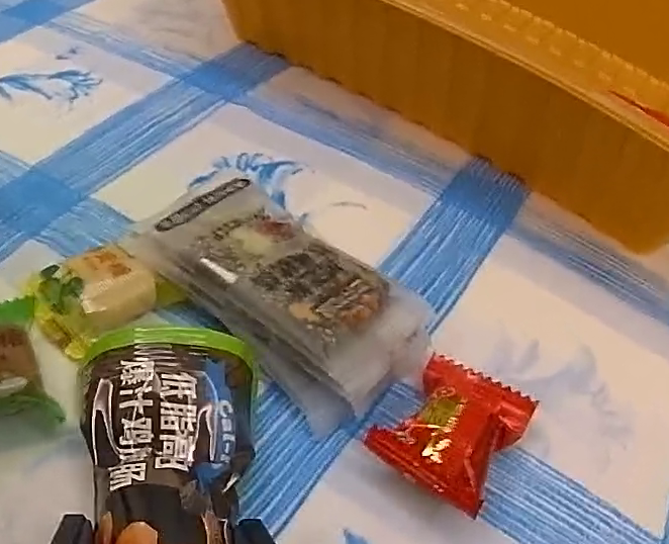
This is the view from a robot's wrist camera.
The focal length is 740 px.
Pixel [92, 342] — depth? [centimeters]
17.9 centimeters
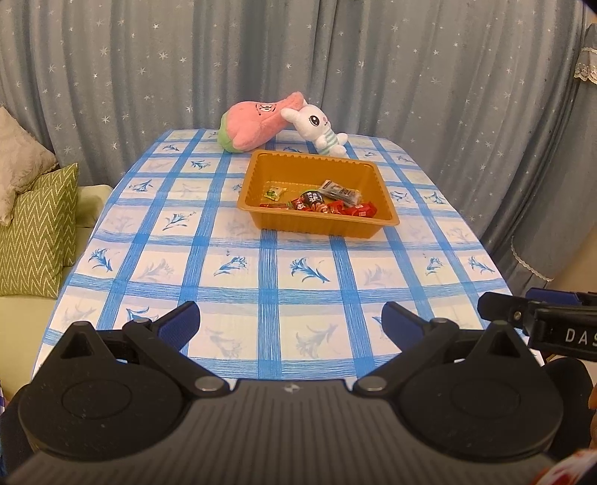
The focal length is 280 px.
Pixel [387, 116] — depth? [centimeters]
91.3 centimeters
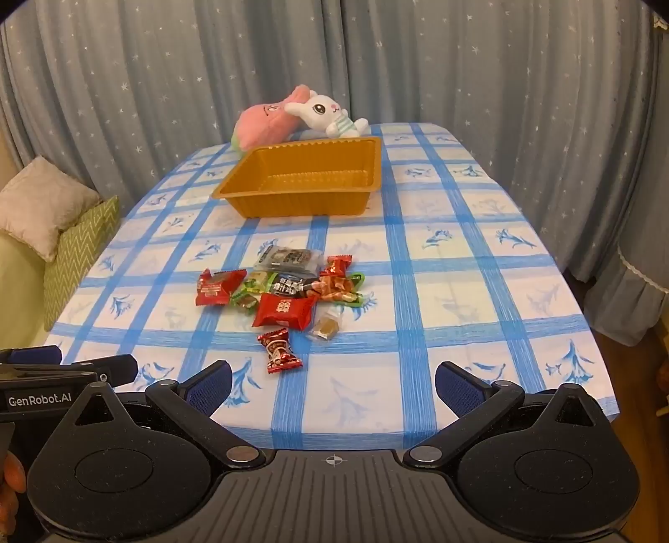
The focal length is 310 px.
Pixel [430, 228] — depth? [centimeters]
44.0 centimeters
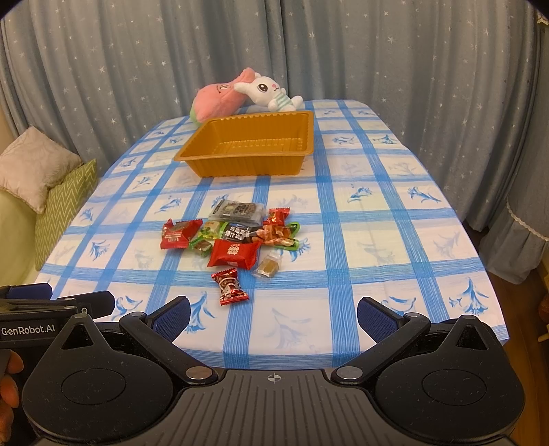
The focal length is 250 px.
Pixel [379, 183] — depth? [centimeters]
43.8 centimeters
